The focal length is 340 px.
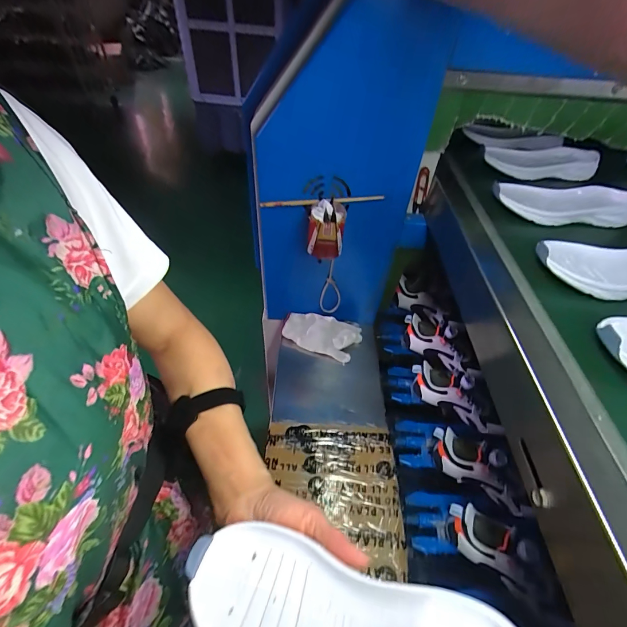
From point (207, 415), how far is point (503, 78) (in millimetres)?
607

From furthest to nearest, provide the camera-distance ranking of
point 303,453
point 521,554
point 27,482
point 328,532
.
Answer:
1. point 303,453
2. point 521,554
3. point 328,532
4. point 27,482

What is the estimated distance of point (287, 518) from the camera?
0.276 meters

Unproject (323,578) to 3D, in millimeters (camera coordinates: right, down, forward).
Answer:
(7, 191, 243)

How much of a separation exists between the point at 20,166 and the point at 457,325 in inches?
34.27

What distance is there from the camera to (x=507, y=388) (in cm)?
72.3

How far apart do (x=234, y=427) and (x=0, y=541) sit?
0.659 feet

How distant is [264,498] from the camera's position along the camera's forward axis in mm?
301

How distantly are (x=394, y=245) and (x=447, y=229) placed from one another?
0.399ft

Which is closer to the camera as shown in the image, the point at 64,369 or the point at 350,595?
the point at 64,369

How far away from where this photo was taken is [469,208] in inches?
24.18

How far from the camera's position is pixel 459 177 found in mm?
606

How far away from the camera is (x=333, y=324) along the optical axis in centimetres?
81.1

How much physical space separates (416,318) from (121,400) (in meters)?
0.693

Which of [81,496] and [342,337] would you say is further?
[342,337]

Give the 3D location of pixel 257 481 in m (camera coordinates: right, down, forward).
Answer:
(-0.052, 0.156, 0.313)

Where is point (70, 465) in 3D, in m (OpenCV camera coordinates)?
(-0.134, 0.084, 0.187)

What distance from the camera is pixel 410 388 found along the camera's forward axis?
0.773m

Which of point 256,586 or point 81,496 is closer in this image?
point 81,496

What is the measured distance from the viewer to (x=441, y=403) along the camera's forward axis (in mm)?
727

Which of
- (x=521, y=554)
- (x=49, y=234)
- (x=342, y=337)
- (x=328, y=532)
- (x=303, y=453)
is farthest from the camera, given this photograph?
(x=342, y=337)

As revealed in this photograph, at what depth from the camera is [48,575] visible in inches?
7.24

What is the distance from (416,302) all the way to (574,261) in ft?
1.478
